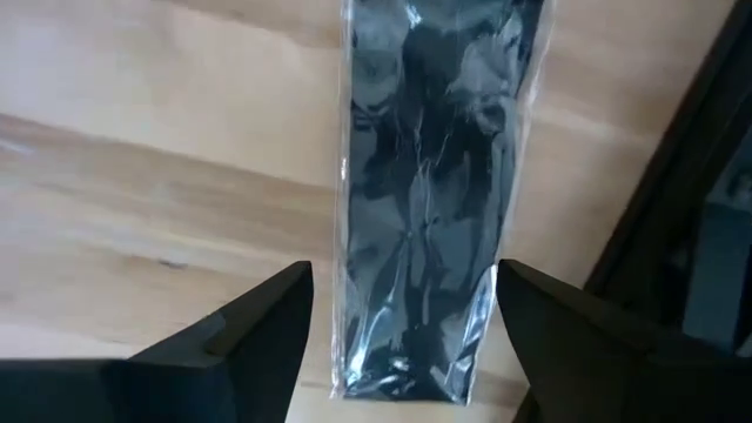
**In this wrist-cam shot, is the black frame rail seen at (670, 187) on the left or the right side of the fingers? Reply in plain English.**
It's right for the black frame rail seen at (670, 187).

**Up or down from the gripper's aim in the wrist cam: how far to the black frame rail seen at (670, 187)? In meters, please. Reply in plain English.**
You need 0.018 m up.

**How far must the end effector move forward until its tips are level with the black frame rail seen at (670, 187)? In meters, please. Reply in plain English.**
That'd be 0.030 m.

